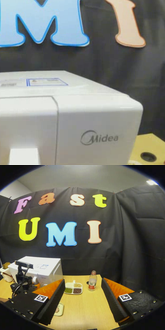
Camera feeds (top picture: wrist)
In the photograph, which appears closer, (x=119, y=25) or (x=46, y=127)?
(x=46, y=127)

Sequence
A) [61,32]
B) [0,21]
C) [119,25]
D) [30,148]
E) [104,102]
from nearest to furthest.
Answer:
[30,148], [104,102], [0,21], [61,32], [119,25]

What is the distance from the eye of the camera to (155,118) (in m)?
0.767

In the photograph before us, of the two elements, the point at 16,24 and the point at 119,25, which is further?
the point at 119,25

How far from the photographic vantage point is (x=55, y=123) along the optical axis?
0.115 m

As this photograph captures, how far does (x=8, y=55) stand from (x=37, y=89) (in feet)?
1.474

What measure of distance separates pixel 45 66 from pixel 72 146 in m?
0.497

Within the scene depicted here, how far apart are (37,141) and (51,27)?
0.566 meters

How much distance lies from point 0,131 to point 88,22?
653 millimetres

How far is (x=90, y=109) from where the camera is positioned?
0.405 feet

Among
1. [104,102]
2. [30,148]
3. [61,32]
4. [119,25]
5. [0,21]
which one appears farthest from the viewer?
[119,25]

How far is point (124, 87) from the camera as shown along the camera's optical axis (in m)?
0.714

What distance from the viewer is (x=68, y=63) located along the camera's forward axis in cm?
62.7

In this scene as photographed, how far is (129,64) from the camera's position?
0.727 metres

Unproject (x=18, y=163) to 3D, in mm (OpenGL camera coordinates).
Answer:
(-42, -62, -95)

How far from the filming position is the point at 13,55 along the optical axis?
541mm

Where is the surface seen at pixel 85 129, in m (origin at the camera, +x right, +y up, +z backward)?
(0.003, -0.040, -0.124)

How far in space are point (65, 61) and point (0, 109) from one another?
53.0 cm

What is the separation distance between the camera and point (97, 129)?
12.7 cm

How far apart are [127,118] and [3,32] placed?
0.542 metres

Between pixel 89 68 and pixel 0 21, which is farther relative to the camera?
pixel 89 68

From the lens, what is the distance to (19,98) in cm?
12.1

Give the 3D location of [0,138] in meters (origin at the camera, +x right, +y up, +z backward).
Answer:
(-0.058, -0.045, -0.103)
